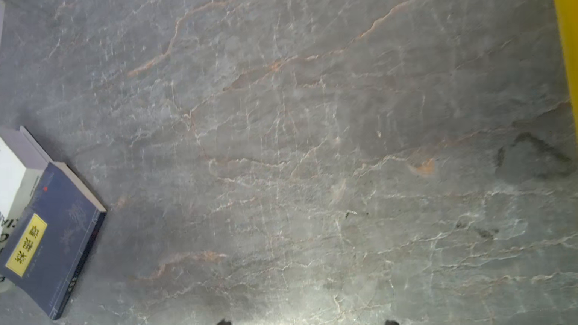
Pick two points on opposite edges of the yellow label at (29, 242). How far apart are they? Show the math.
True size ≈ 9.1 cm
Edge pixels: (13, 271), (42, 219)
Size in the image = √((42 - 13)² + (271 - 219)²) = 60 px
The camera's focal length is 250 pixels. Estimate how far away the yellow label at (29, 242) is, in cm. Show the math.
Distance = focal length · true size / size in the image = 250 · 9.1 / 60 = 37.9 cm
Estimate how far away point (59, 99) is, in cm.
42.1
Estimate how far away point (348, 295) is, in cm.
23.3
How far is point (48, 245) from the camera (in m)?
0.39
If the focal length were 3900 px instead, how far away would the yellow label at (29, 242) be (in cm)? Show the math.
Distance = focal length · true size / size in the image = 3900 · 9.1 / 60 = 591.5 cm
